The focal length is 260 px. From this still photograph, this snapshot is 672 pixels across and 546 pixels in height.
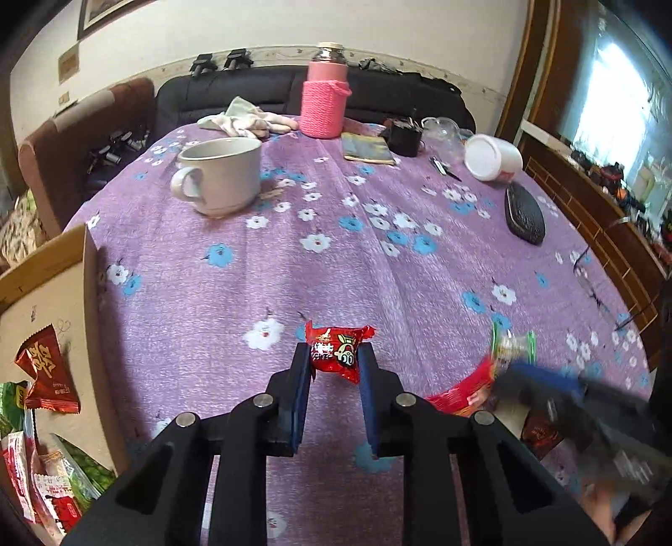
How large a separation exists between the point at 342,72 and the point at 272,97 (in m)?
0.979

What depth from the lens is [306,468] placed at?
0.380ft

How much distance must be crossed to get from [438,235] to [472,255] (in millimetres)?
43

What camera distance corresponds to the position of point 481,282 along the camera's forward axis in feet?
0.733

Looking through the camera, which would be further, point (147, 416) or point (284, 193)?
point (284, 193)

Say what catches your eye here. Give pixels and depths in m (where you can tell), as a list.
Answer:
- white tub (491, 157): 0.349 m
- white mug (219, 174): 0.201 m
- small red snack packet (338, 350): 0.112 m
- pink knitted bottle (324, 95): 0.354 m
- cardboard box (50, 294)
- dark sofa (251, 90): 1.004 m

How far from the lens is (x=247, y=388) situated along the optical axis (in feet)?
0.465

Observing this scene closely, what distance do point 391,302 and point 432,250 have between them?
0.261 ft

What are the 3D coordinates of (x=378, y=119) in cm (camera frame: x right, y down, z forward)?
(23.7, -87.5, 117.1)

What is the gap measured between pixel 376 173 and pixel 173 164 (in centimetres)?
31.2

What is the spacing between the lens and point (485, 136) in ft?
1.123

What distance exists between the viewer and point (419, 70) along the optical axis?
1.106 meters

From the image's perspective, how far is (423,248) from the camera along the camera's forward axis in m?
0.236

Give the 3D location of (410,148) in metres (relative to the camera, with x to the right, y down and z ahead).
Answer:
(0.135, -0.238, 0.402)

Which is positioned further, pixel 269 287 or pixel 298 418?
pixel 269 287

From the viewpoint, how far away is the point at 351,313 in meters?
0.185

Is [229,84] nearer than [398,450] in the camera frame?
No

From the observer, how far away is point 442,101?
1096 mm
